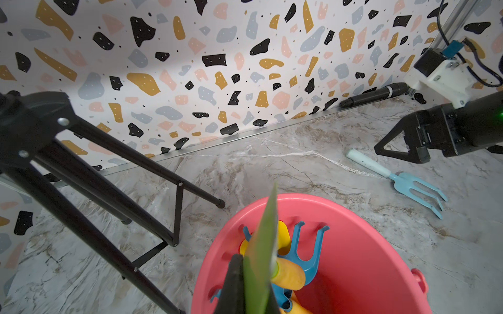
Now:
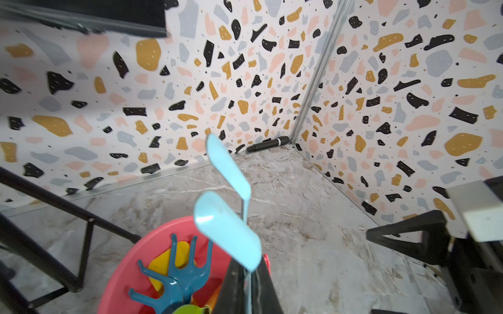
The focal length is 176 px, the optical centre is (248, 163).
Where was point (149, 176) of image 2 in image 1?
[228, 137]
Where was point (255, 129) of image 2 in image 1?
[357, 75]
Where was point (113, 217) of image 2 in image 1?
[198, 178]
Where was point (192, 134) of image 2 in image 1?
[274, 87]
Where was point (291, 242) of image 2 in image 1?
[414, 237]
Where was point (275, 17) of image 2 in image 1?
out of view
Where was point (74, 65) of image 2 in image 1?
[153, 4]
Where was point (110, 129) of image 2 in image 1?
[191, 85]
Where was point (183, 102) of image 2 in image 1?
[267, 41]
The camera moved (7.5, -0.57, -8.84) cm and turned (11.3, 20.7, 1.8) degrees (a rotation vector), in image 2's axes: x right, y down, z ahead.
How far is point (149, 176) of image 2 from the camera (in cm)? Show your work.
In image 1: (228, 137)
Lens distortion: small
Without the rotation = (228, 137) rotated by (-11.3, -20.7, -1.8) degrees = (158, 173)
Shift in x = 158 − 149 = 9 px, too small to triangulate
Depth by eye ≈ 56.0 cm
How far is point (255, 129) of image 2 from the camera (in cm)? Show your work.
In image 1: (357, 75)
Lens distortion: small, but non-square pixels can throw off triangulation
Depth by eye ≈ 73.8 cm
